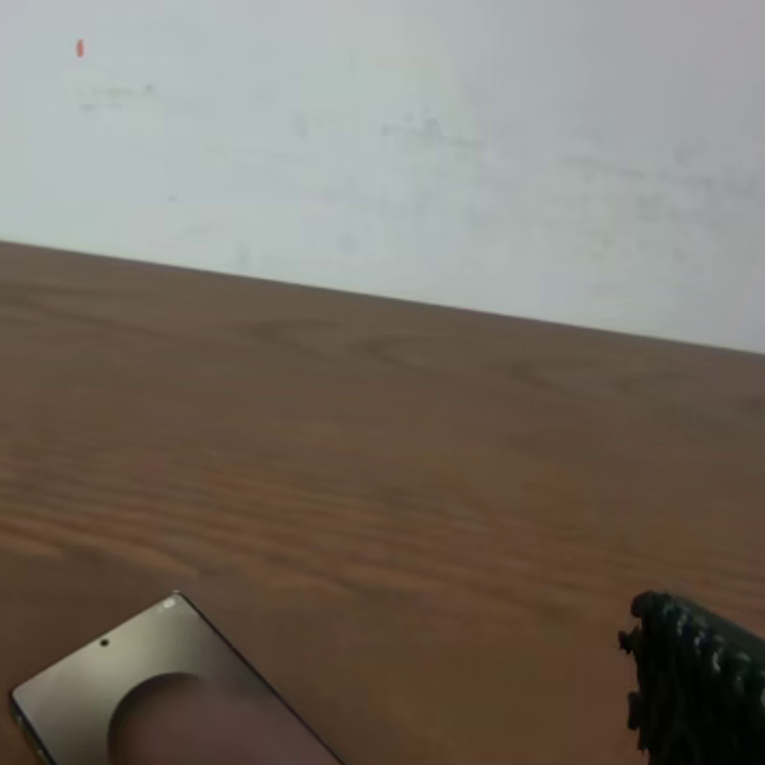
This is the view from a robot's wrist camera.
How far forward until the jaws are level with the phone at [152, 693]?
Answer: Roughly 10.7 centimeters
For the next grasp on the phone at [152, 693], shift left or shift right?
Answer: Left
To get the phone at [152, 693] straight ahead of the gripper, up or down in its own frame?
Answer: Down
